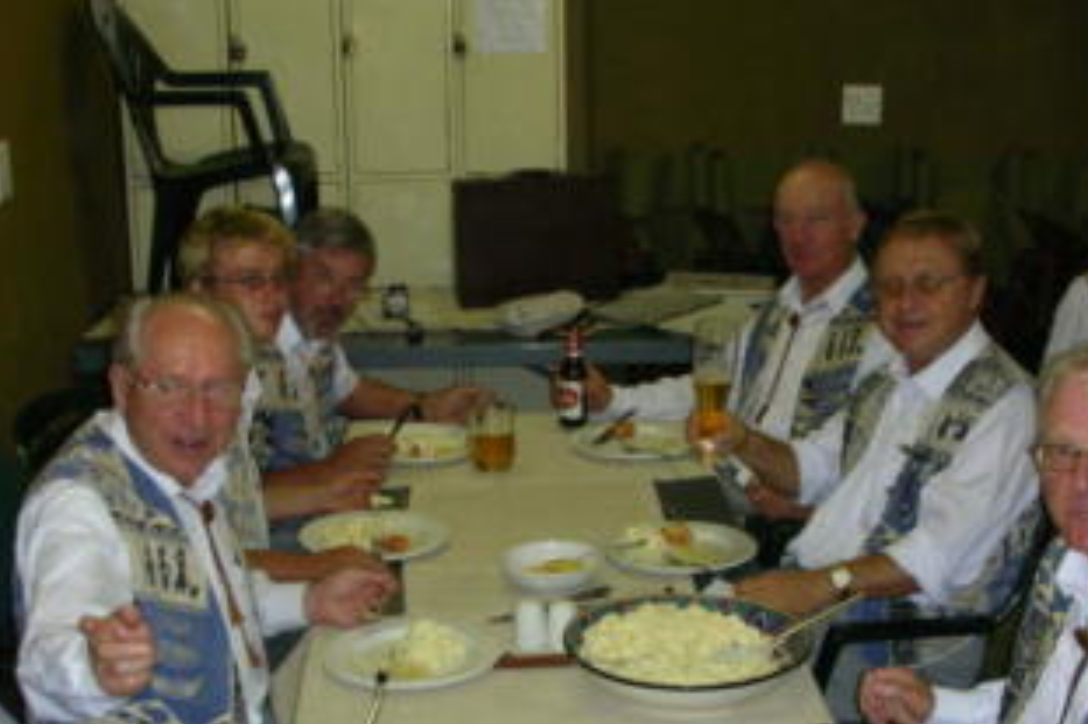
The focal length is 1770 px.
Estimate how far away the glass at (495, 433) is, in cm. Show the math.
Endpoints: (492, 403), (492, 472)
Actual size ≈ 13.7 cm
Apparent size = 472 - 403 = 69 px
Depth = focal length · actual size / apparent size = 1770 · 13.7 / 69 = 351.4 cm
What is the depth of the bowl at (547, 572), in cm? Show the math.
Endpoints: (504, 569), (601, 569)
Actual size ≈ 15.8 cm
Apparent size = 601 - 504 = 97 px
Depth = focal length · actual size / apparent size = 1770 · 15.8 / 97 = 288.3 cm
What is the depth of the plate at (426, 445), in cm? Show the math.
Endpoints: (393, 445), (469, 445)
Actual size ≈ 15.3 cm
Apparent size = 469 - 393 = 76 px
Depth = focal length · actual size / apparent size = 1770 · 15.3 / 76 = 356.3 cm
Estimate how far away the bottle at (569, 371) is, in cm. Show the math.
Endpoints: (572, 327), (571, 429)
Actual size ≈ 21.7 cm
Apparent size = √((572 - 571)² + (429 - 327)²) = 102 px
Depth = focal length · actual size / apparent size = 1770 · 21.7 / 102 = 376.6 cm
